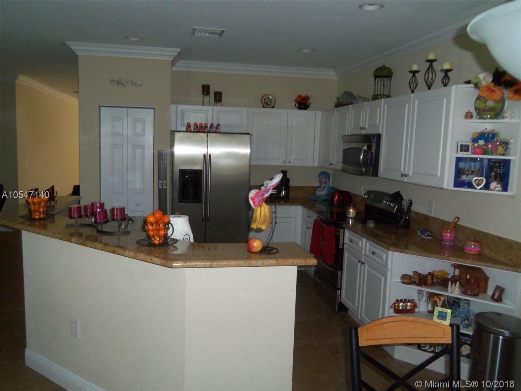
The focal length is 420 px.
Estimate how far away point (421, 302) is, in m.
3.315
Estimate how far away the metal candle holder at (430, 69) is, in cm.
352.3
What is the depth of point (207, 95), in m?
5.554
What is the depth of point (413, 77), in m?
3.722
